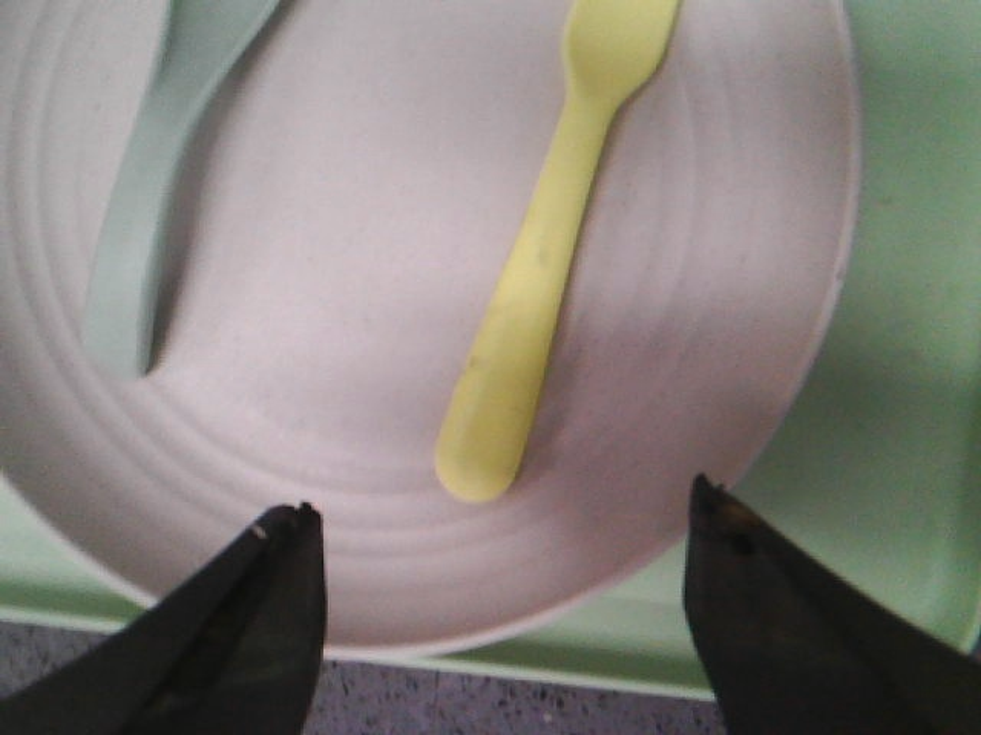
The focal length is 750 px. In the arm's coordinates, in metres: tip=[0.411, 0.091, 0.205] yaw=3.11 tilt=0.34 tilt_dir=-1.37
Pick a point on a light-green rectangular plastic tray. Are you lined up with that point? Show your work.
Light-green rectangular plastic tray: at (869, 470)
Going straight down, the gripper lands at: (526, 462)
Gap right in the image: about 0.089 m
Gap up in the image: about -0.005 m
Image right, in the arm's axes = (cos(yaw), sin(yaw)) = (cos(3.11), sin(3.11)) = (-1.000, 0.032)
Image up, in the arm's axes = (-sin(yaw), cos(yaw)) = (-0.032, -1.000)
Move = gap right * image right + gap up * image up = 0.089 * (-1.000, 0.032) + (-0.005) * (-0.032, -1.000) = (-0.089, 0.008) m
New position = tip + move = (0.411, 0.091) + (-0.089, 0.008) = (0.322, 0.099) m
Length of the move = sqrt((-0.089)^2 + 0.008^2) = 0.089 m
Lined up (within 0.02 m)? 0.089 >= 0.02, so no
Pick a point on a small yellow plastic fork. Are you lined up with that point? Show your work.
Small yellow plastic fork: at (615, 42)
Going straight down, the gripper lands at: (526, 462)
Gap right in the image: about 0.025 m
Gap up in the image: about 0.107 m
Image right, in the arm's axes = (cos(yaw), sin(yaw)) = (cos(3.11), sin(3.11)) = (-1.000, 0.032)
Image up, in the arm's axes = (-sin(yaw), cos(yaw)) = (-0.032, -1.000)
Move = gap right * image right + gap up * image up = 0.025 * (-1.000, 0.032) + 0.107 * (-0.032, -1.000) = (-0.028, -0.106) m
New position = tip + move = (0.411, 0.091) + (-0.028, -0.106) = (0.383, -0.015) m
Length of the move = sqrt((-0.028)^2 + (-0.106)^2) = 0.110 m
Lined up (within 0.02 m)? 0.110 >= 0.02, so no
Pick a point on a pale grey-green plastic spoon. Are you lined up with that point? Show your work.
Pale grey-green plastic spoon: at (209, 31)
Going straight down, the gripper lands at: (526, 462)
Gap right in the image: about -0.080 m
Gap up in the image: about 0.113 m
Image right, in the arm's axes = (cos(yaw), sin(yaw)) = (cos(3.11), sin(3.11)) = (-1.000, 0.032)
Image up, in the arm's axes = (-sin(yaw), cos(yaw)) = (-0.032, -1.000)
Move = gap right * image right + gap up * image up = -0.080 * (-1.000, 0.032) + 0.113 * (-0.032, -1.000) = (0.076, -0.116) m
New position = tip + move = (0.411, 0.091) + (0.076, -0.116) = (0.487, -0.025) m
Length of the move = sqrt(0.076^2 + (-0.116)^2) = 0.139 m
Lined up (within 0.02 m)? 0.139 >= 0.02, so no
